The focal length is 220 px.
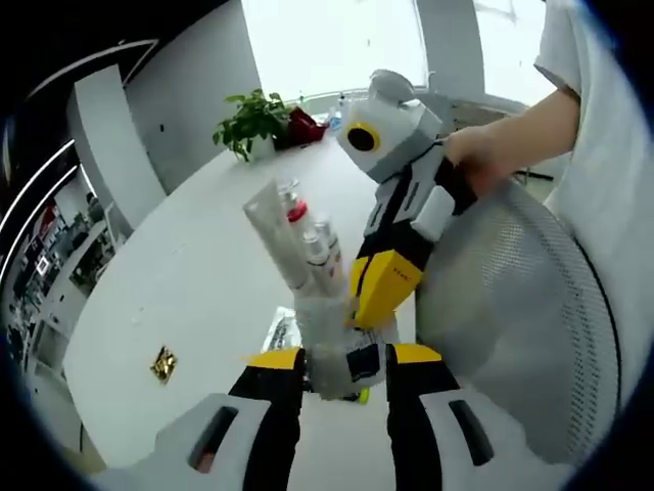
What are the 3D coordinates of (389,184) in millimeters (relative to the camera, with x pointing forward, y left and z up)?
(182, -52, 53)

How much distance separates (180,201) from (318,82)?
1853 millimetres

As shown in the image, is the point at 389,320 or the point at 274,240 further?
the point at 274,240

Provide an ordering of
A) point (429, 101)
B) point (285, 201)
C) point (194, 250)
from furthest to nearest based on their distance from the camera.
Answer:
point (429, 101) → point (194, 250) → point (285, 201)

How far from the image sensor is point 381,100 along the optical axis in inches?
5.32

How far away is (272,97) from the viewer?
34.00 inches

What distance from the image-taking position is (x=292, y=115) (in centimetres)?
89.4

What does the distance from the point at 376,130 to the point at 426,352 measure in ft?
0.492

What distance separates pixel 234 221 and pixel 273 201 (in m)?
0.374

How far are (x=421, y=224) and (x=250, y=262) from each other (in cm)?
38.3

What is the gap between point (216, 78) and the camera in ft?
5.609

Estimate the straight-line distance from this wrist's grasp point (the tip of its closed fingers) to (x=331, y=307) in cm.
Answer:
1.3

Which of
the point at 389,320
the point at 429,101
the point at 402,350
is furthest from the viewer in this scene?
the point at 429,101

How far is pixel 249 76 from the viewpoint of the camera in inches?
68.34

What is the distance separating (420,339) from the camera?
0.911ft

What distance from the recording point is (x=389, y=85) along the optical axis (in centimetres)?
13.1

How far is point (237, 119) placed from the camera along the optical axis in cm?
76.2

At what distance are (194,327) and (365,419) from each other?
0.329 meters

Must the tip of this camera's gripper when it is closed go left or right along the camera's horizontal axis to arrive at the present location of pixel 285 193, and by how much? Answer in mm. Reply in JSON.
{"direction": "left", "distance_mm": 58}

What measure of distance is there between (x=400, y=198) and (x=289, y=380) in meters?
0.148

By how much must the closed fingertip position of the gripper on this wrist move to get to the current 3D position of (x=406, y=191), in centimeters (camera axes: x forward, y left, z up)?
(4.0, -6.3, 9.3)

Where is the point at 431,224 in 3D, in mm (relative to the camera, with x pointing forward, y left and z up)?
(121, -60, 12)

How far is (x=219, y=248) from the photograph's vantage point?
0.486 meters

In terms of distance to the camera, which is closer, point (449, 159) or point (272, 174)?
point (449, 159)

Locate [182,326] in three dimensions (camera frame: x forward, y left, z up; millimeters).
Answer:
(329, 294, -161)

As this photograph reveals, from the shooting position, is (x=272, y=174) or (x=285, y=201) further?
(x=272, y=174)

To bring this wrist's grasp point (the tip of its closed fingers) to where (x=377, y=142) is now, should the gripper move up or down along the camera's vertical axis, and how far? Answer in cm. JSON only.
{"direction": "up", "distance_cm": 13.0}
